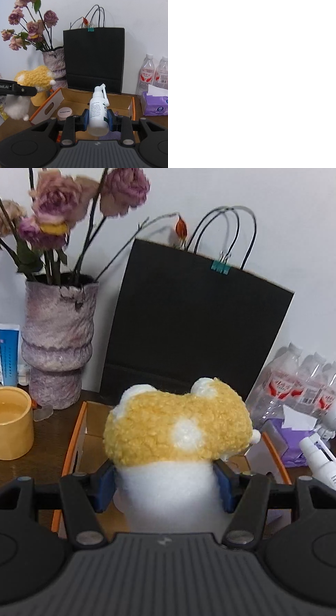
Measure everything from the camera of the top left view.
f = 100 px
For the white spray bottle seen at (98, 110), the width is 2 cm.
